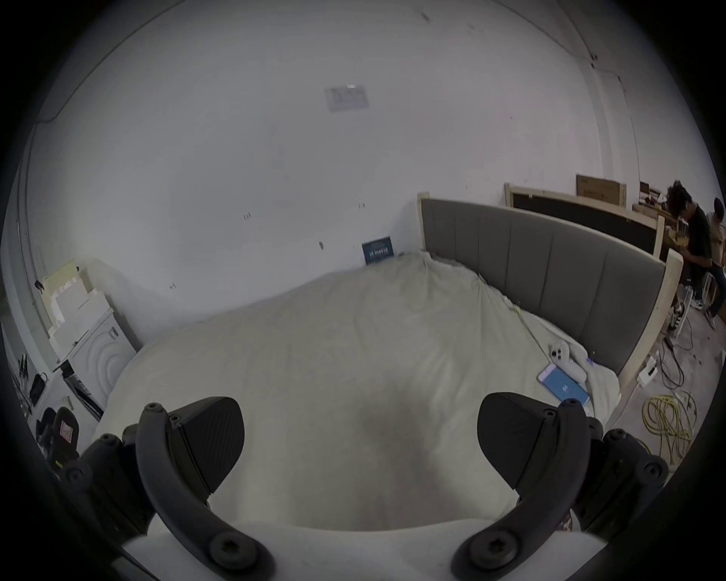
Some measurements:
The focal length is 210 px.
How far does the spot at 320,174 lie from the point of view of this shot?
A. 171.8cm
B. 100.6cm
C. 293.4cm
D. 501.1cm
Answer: B. 100.6cm
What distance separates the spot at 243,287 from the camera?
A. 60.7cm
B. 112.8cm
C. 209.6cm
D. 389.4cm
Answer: B. 112.8cm
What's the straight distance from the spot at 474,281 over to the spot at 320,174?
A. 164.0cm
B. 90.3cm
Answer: B. 90.3cm
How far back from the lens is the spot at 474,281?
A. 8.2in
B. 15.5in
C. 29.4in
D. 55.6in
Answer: C. 29.4in
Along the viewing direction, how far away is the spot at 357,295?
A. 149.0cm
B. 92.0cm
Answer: B. 92.0cm
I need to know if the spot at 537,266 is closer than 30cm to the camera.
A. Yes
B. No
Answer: B. No
